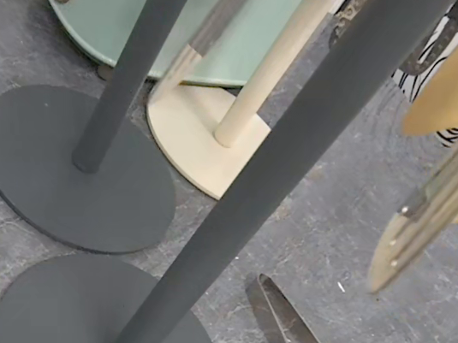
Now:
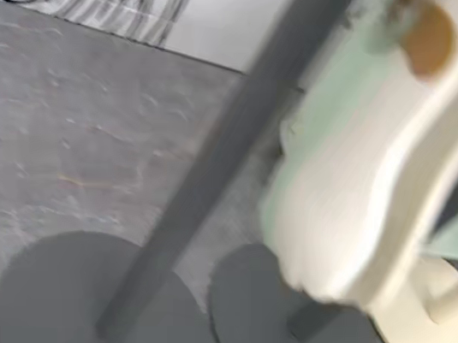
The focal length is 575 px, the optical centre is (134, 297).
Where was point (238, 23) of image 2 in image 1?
out of view
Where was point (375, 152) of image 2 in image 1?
out of view
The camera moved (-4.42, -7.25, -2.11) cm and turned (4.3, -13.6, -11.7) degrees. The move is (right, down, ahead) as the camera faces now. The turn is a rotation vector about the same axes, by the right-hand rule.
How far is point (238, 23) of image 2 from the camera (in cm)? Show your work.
Same point in image 1: out of view, so can't triangulate
Estimated depth: about 55.9 cm
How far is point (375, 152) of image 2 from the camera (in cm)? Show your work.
Same point in image 1: out of view, so can't triangulate
Estimated depth: about 14.0 cm
